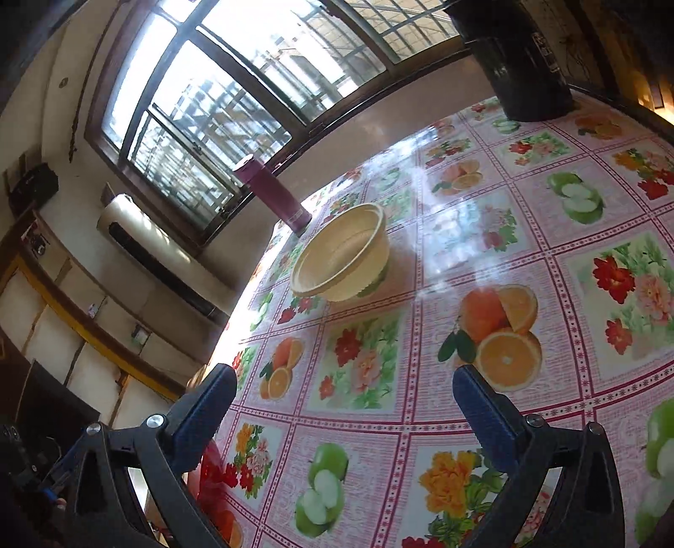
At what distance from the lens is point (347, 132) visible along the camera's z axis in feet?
3.588

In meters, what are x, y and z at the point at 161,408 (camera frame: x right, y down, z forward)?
(-1.456, 0.941, 1.533)

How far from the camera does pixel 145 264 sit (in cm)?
150.4

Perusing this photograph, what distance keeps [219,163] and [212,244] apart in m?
0.636

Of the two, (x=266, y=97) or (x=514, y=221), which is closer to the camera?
(x=514, y=221)

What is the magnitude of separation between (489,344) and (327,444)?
0.493 ft

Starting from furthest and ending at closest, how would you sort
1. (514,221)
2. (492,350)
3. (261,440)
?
1. (261,440)
2. (514,221)
3. (492,350)

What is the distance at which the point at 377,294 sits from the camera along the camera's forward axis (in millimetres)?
273

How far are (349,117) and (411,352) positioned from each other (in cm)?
120.8

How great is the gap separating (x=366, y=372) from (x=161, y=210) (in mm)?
2221

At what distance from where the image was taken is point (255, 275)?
23.52 inches

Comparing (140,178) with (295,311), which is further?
(140,178)

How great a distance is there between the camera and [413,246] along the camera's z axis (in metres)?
0.284

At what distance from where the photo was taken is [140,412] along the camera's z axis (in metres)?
1.388

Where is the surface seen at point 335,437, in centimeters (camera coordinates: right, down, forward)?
(-0.7, 12.2, 19.1)

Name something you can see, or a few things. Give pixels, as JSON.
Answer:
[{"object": "cream bowl", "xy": [343, 256]}]

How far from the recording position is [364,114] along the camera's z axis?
39.76 inches

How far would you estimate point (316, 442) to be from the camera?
19.9 cm
